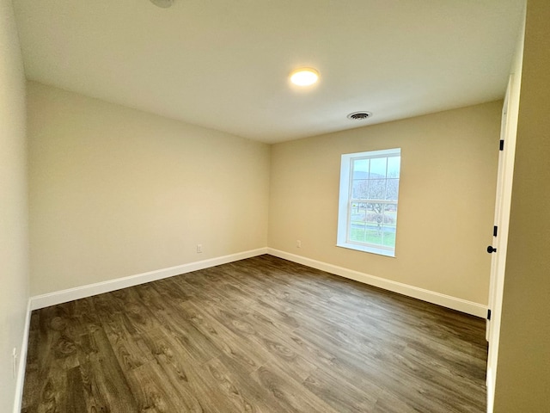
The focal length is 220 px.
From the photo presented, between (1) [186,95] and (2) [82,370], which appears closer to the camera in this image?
(2) [82,370]

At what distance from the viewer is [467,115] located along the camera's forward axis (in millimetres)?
2459

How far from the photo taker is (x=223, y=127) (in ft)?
11.7

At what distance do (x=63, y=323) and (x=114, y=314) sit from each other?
0.40m

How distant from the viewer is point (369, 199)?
3.49 metres

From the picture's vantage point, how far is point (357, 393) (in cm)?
144

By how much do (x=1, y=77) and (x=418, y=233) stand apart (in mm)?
3706

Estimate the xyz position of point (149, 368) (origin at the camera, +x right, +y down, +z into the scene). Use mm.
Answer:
(-910, 1171, 1588)

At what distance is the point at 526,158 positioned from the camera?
1042mm

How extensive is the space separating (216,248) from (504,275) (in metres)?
3.55

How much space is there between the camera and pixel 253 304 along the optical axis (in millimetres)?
2568

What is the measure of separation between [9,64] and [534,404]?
3.24m

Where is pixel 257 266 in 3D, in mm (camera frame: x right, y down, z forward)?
(-315, 1067, 3926)

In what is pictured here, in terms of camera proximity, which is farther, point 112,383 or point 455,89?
point 455,89

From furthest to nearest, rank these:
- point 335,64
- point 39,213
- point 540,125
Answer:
point 39,213, point 335,64, point 540,125

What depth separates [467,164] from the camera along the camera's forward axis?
8.09 feet

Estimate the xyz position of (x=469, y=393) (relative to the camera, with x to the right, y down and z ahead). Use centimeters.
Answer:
(129, 124, 145)

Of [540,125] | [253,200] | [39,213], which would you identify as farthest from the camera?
[253,200]

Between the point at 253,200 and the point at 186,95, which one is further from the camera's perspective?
the point at 253,200

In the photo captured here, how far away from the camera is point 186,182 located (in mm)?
3422

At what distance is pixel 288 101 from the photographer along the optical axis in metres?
2.48

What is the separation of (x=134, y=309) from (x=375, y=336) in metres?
2.48

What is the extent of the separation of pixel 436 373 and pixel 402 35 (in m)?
2.38
